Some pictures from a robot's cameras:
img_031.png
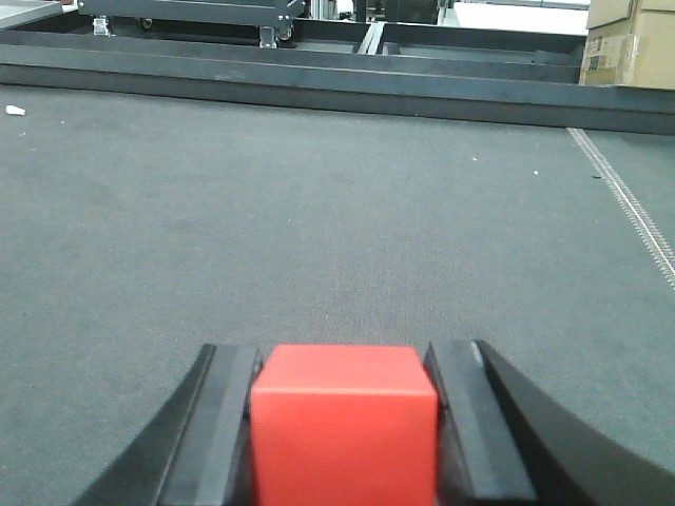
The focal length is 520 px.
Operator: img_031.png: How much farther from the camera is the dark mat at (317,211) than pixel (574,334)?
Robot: 18.6 cm
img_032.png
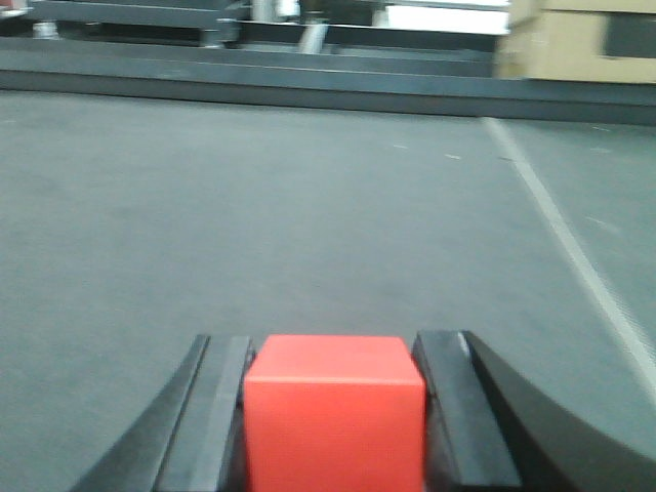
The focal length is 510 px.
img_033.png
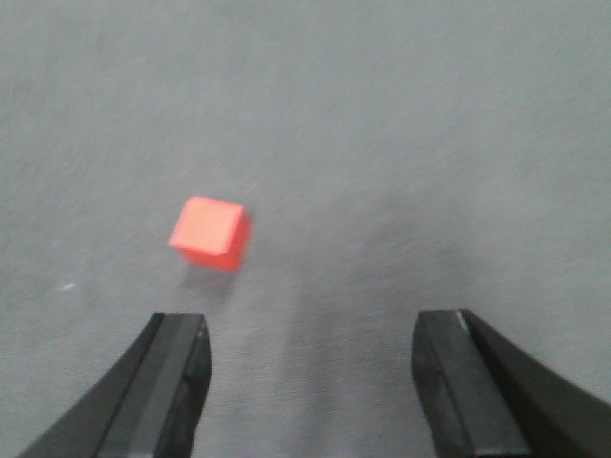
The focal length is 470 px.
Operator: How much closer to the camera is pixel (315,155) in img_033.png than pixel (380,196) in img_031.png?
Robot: 36.3 cm
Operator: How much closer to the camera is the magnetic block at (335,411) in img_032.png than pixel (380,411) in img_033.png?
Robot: 18.3 cm
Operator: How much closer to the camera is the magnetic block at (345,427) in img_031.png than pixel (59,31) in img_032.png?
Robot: 164.2 cm
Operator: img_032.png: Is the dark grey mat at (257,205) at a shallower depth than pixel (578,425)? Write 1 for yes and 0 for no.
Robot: 0
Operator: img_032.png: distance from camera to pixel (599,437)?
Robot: 7.6 cm
